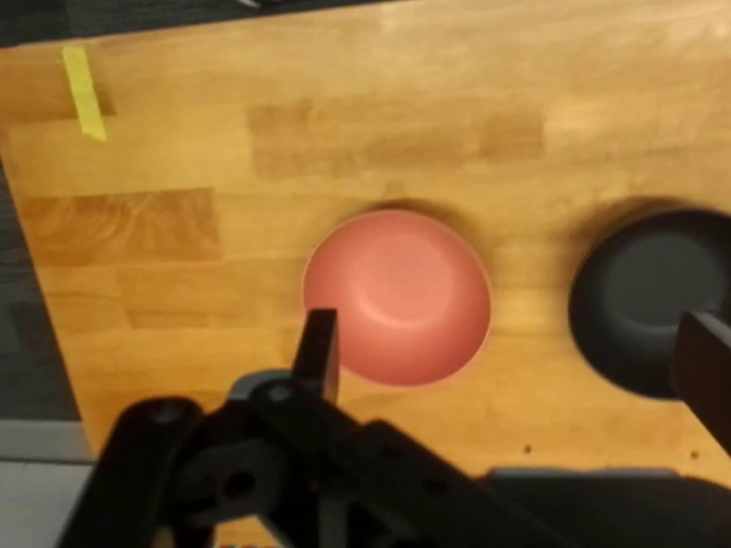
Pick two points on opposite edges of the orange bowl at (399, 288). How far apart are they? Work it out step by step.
Physical span ≈ 18.1 cm
Edge pixels: (351, 218), (450, 376)
Span in pixels = √((450 − 351)² + (376 − 218)²) = 186 px
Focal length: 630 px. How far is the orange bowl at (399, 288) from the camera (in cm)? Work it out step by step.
Distance from the camera = focal length × physical span / span in pixels = 630 × 18.1 / 186 = 61.3 cm
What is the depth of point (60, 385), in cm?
185.5
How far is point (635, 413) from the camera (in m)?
0.62
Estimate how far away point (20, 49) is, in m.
0.62
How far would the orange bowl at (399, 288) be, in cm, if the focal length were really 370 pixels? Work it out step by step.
Distance from the camera = focal length × physical span / span in pixels = 370 × 18.1 / 186 = 36.0 cm
